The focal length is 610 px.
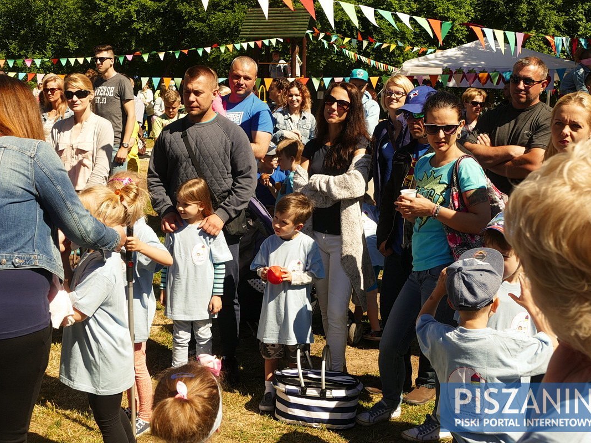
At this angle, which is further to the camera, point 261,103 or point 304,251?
point 261,103

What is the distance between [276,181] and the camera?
6294mm

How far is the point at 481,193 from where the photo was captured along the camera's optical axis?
336cm

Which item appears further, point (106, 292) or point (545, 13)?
point (545, 13)

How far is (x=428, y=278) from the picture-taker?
3.52 m

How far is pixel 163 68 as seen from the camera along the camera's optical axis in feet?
127

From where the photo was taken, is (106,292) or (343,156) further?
(343,156)

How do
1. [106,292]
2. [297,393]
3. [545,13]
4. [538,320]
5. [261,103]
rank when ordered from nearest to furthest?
[538,320] → [106,292] → [297,393] → [261,103] → [545,13]

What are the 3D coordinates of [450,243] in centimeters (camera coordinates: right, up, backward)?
(87, -13, -347)

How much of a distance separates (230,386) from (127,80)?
3936 mm

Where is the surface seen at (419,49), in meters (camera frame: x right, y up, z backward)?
(3.13, 4.36, -15.57)

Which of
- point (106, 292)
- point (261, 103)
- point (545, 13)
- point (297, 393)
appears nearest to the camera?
point (106, 292)

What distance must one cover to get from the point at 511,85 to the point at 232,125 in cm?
211

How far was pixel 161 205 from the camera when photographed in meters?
4.48

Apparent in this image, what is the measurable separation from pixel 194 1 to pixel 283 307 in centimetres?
3688

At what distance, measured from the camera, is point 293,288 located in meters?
4.37

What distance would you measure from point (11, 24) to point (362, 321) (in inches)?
1956

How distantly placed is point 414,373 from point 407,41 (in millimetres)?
31174

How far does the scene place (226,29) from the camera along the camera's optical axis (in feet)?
121

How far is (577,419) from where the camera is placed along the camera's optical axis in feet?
3.67

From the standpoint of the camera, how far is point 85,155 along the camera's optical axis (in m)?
5.42

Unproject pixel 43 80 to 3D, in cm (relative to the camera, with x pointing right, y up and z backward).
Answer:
(-264, 148, -638)

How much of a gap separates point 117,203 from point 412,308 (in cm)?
184
